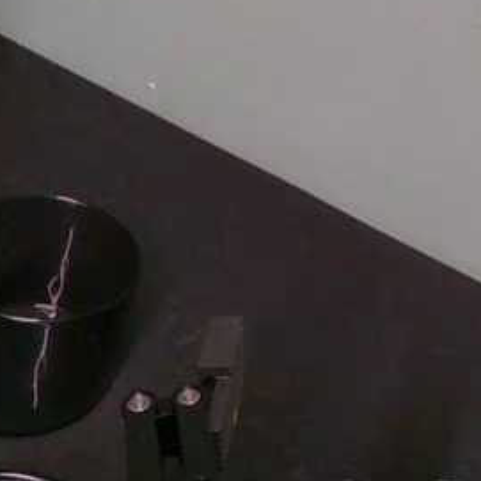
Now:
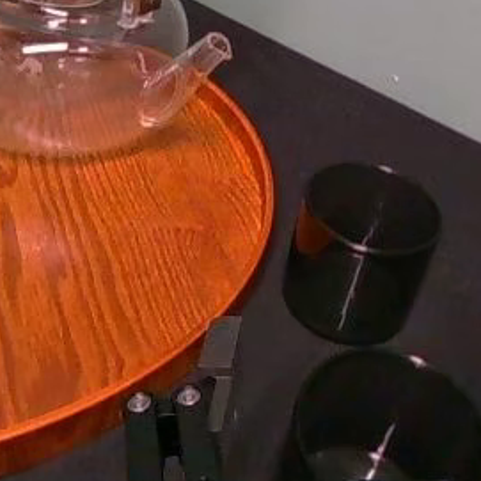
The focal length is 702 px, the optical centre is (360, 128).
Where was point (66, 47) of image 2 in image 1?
out of view
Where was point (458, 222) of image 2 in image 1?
[199, 258]
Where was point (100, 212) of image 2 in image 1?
out of view
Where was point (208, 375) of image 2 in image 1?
on the gripper
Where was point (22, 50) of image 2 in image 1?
out of view
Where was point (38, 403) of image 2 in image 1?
out of view
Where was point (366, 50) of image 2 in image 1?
[116, 52]
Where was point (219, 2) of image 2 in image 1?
out of view
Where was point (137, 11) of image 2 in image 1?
out of view
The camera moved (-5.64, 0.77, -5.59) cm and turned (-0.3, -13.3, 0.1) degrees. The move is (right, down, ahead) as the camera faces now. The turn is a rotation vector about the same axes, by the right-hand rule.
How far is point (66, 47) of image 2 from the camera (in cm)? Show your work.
Match in image 1: out of view, so can't triangulate
Depth by eye ~ 35.0 cm
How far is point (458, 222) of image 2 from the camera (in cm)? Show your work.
Match in image 1: (199, 258)
Lens distortion: small
Without the rotation = (199, 258) rotated by (0.3, 13.3, -0.1) degrees = (365, 251)
Parallax in x = 365 - 458 = -93 px
Pixels from centre = 365 - 360 = 5 px
Depth = (focal length * move right - pixels from centre * move ahead) / parallax = (702 * (-5.64) - 5 * (-5.59)) / (-93) = (-3959.28 - (-27.95)) / (-93) = -3931.33 / (-93) = 42.3 cm
